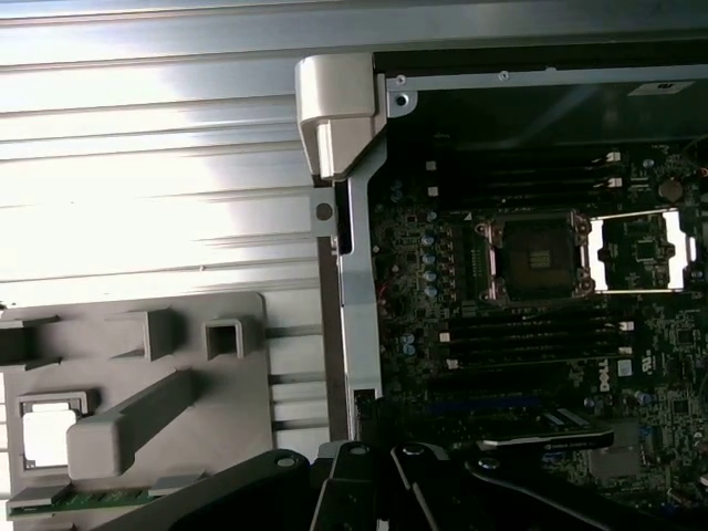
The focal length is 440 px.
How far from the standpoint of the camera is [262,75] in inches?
14.62

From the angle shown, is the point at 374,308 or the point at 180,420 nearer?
the point at 374,308

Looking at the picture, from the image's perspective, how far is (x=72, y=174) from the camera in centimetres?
36.9

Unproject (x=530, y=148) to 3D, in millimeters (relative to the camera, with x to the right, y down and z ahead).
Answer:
(147, -103, 360)

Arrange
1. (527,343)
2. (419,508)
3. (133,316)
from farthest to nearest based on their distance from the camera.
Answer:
(527,343) → (133,316) → (419,508)

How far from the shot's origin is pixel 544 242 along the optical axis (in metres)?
0.359

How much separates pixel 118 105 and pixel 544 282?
1.271 feet

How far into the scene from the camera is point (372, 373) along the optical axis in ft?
0.674

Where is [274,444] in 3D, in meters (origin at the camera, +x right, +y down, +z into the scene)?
(-0.065, 0.145, 0.371)

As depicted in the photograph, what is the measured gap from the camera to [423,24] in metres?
0.372

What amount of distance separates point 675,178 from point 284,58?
0.345 metres

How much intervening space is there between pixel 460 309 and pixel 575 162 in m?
0.155

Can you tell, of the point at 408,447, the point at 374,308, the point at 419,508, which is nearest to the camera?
the point at 419,508

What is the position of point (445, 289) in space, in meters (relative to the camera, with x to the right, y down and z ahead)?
(0.076, 0.013, 0.358)

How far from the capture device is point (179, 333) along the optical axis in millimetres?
367

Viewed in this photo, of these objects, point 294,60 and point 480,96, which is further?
point 294,60

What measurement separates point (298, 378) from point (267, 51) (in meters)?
0.280

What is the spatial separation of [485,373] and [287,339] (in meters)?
0.167

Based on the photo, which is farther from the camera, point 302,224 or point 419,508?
point 302,224

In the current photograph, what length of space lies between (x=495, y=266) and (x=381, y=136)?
180mm

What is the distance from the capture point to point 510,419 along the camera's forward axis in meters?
0.317

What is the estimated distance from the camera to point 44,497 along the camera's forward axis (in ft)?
1.115

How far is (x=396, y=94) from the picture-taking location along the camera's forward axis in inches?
8.23
